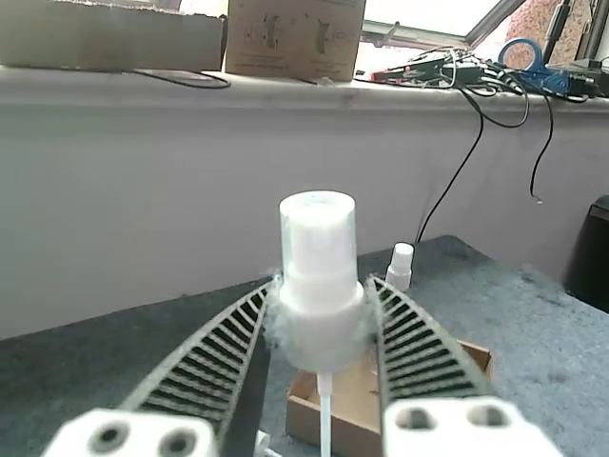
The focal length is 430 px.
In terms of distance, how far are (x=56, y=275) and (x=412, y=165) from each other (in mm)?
528

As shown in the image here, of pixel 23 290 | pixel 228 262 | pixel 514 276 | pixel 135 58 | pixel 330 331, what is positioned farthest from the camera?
pixel 514 276

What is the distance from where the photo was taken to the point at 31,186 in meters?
0.41

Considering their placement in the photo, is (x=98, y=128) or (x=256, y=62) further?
(x=256, y=62)

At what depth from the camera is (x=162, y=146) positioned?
467 mm

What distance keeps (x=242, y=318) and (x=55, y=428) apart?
344mm

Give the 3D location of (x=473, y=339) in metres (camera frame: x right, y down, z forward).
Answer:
(0.210, 0.137, 0.535)

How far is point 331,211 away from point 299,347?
0.123 ft

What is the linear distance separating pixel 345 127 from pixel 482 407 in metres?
0.55

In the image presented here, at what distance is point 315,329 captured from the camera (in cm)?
11.2

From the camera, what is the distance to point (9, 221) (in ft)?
1.35

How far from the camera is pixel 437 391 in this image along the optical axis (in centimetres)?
8.7

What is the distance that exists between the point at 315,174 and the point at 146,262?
0.25 meters

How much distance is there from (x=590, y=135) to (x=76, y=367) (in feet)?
3.71

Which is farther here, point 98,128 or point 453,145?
point 453,145

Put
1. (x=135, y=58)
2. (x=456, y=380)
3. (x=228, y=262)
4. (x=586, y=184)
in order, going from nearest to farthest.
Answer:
(x=456, y=380)
(x=135, y=58)
(x=228, y=262)
(x=586, y=184)

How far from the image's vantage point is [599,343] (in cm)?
54.3

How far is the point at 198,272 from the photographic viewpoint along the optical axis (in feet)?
1.81

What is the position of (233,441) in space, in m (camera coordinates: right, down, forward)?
(-0.014, 0.042, 0.086)

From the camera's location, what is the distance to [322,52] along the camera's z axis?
0.56 metres

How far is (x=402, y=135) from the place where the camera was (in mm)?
666

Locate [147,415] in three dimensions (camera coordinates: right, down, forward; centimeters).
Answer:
(-2.9, 3.4, 7.9)

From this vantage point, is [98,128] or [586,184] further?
[586,184]
